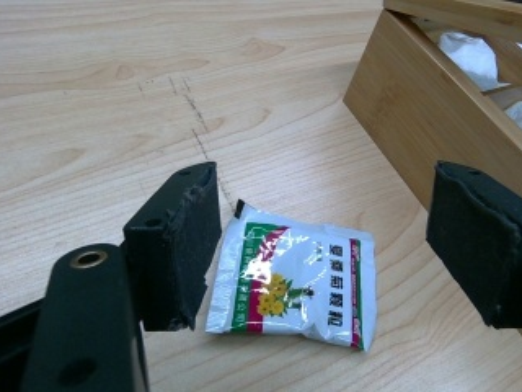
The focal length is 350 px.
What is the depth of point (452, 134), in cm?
19.3
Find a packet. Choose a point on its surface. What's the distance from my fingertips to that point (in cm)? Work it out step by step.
Where the fingertips would meet: at (333, 216), depth ≈ 11.2 cm
Packet: at (296, 276), depth ≈ 17.0 cm
Forward = object depth − fingertip depth = 17.0 − 11.2 = 5.8 cm
Right of the fingertips ≈ -1.3 cm
Down from the fingertips ≈ 3.2 cm
Straight-line distance = √(forward² + right² + down²) = √(5.8² + (-1.3)² + 3.2²) = 6.8 cm
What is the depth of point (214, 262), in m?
0.175
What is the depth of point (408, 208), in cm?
22.4
